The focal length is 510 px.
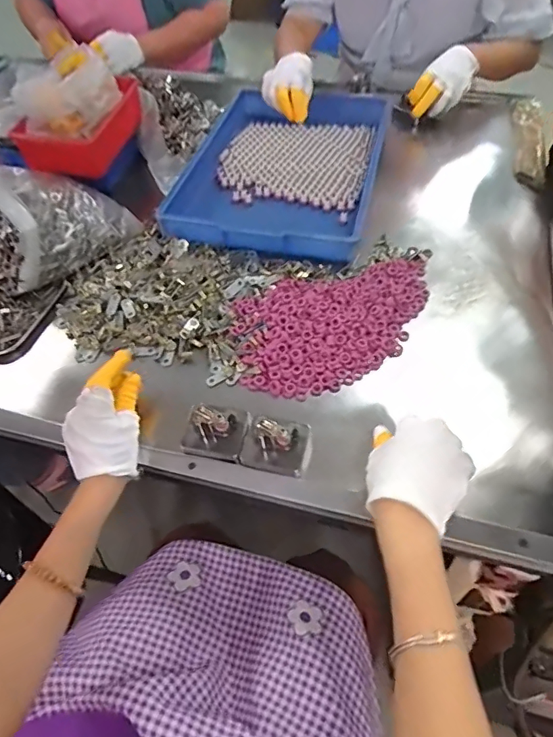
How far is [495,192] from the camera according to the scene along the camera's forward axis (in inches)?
43.25

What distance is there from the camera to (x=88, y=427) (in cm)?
50.7

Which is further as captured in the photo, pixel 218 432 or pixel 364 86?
pixel 364 86

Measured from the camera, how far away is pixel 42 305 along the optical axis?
68.8 centimetres

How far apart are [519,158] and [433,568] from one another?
726 mm

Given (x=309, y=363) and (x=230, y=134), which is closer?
(x=309, y=363)

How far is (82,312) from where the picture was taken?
0.66 meters

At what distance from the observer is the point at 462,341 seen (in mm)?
610

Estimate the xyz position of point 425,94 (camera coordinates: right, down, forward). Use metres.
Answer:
(0.270, -0.497, 0.920)

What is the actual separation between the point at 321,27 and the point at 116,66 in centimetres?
45.8

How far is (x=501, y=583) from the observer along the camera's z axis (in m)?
0.52

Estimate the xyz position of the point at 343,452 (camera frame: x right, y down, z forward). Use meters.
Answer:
(0.070, 0.088, 0.530)

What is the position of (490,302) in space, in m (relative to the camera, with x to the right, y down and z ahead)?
(0.275, -0.085, 0.651)

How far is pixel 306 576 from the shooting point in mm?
592

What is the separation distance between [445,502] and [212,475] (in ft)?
0.75

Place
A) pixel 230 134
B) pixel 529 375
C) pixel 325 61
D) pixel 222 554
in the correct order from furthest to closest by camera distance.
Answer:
pixel 325 61, pixel 230 134, pixel 222 554, pixel 529 375

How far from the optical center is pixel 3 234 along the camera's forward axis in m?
0.67

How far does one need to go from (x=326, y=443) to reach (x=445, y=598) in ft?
0.65

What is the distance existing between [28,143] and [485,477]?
0.74m

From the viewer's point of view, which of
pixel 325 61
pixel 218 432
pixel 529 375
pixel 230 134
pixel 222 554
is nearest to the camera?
pixel 218 432

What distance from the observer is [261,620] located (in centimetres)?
56.7

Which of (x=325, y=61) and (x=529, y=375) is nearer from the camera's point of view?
(x=529, y=375)

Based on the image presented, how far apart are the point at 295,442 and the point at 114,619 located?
0.28 m
